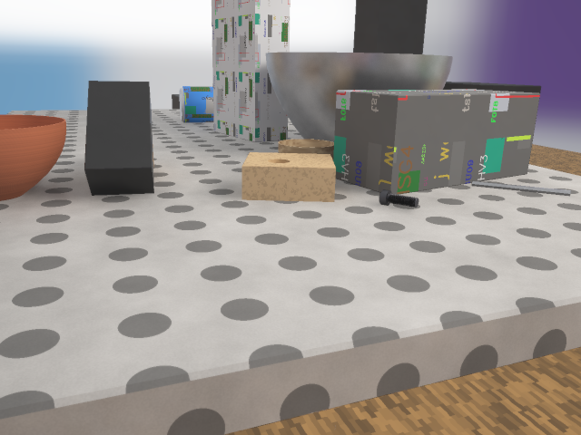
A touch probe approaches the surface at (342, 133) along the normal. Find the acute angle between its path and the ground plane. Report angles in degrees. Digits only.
0
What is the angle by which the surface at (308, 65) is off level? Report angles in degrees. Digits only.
82
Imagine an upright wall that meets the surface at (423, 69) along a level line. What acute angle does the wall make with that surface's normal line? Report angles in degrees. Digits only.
81
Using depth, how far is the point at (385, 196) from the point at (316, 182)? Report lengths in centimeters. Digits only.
5.6
